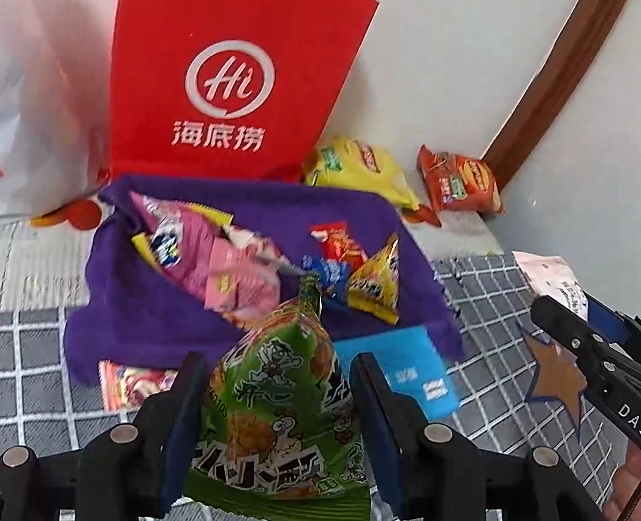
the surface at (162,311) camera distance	29.6 centimetres
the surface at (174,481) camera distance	6.6 centimetres
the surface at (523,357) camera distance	44.3 centimetres
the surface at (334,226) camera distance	44.4 centimetres
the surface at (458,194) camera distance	61.0 centimetres
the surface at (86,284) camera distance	29.7 centimetres
